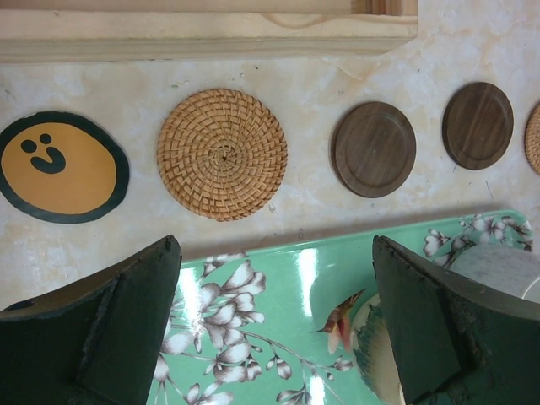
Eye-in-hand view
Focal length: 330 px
Not the length, the width: how wide is the woven rattan coaster at <222, 145>?
a. 4.3 centimetres b. 2.8 centimetres c. 10.6 centimetres d. 6.8 centimetres
Answer: c. 10.6 centimetres
From where the camera stands, is the yellow smiley-face coaster at <64, 170> or the green floral tray at <240, 345> closer?
a. the yellow smiley-face coaster b. the green floral tray
Answer: a. the yellow smiley-face coaster
